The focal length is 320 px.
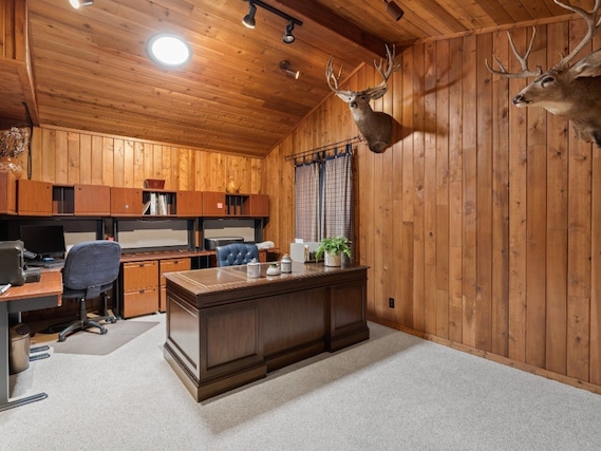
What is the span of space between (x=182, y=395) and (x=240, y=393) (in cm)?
42

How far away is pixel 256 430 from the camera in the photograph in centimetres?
197

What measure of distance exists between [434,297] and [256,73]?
334cm

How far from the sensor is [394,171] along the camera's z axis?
3.79 metres

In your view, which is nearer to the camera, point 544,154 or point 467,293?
point 544,154

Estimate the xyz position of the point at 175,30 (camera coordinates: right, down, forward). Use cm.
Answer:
(-123, -192, 317)

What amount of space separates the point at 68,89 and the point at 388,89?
3.64 meters

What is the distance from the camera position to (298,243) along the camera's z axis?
11.6 feet

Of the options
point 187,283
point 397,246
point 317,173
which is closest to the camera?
point 187,283

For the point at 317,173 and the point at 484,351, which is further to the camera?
the point at 317,173

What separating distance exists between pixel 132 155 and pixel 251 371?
3.60 metres

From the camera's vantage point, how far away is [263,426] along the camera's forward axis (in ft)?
6.58

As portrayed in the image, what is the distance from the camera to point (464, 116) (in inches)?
124

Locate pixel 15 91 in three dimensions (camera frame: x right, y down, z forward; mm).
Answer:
(-2615, -1231, 2954)

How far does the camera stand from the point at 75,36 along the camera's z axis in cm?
301

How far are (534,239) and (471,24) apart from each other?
2.03 meters

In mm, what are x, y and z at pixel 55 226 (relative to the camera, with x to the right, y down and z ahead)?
(-2959, 12, 3890)

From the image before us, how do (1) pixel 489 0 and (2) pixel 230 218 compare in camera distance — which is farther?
(2) pixel 230 218

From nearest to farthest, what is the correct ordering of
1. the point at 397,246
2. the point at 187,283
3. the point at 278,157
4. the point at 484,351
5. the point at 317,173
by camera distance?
1. the point at 187,283
2. the point at 484,351
3. the point at 397,246
4. the point at 317,173
5. the point at 278,157

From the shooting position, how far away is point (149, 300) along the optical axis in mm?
4207

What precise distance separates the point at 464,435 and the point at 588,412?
3.30 ft

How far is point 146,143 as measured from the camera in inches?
185

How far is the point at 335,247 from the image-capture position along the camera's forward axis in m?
3.24
